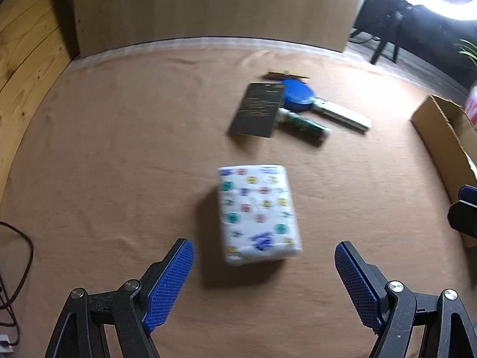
1. Which half of the photo could be discarded by mistake without losing the part of the cloth seen at x=125, y=154, right or left?
Right.
2. Which would a lidar pulse from the camera bounce back from later: the white printed pack seen at x=260, y=213 or the blue round lid seen at x=298, y=94?
The blue round lid.
